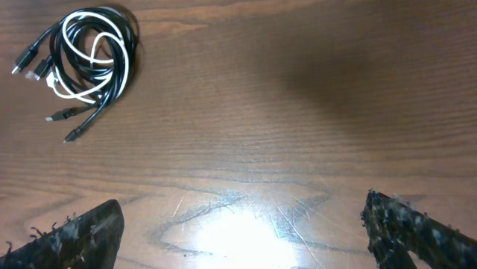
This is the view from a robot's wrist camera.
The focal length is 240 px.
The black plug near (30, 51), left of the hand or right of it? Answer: left
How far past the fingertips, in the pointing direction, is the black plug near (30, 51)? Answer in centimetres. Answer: 24 cm
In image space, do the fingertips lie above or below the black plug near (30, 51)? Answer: below
